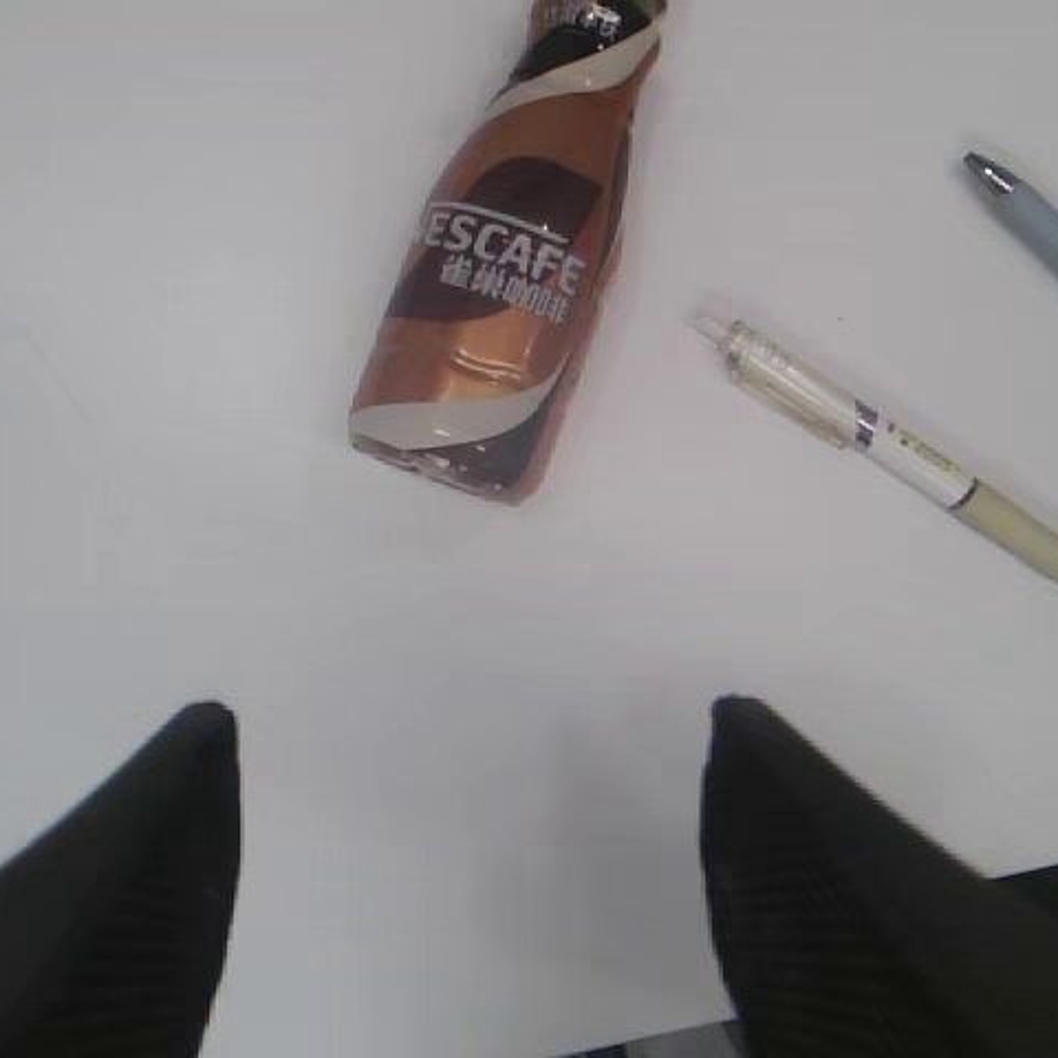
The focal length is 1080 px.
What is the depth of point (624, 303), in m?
0.34
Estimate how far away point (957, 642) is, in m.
0.34
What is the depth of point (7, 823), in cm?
35.1
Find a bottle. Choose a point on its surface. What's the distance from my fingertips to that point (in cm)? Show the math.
Where the fingertips would meet: at (471, 777), depth ≈ 12.0 cm
Bottle: at (490, 318), depth ≈ 28.3 cm
Forward = object depth - fingertip depth = 28.3 - 12.0 = 16.3 cm
Right of the fingertips ≈ 0.8 cm
Down from the fingertips ≈ -7.7 cm
Straight-line distance = √(forward² + right² + down²) = √(16.3² + 0.8² + (-7.7)²) = 18.0 cm
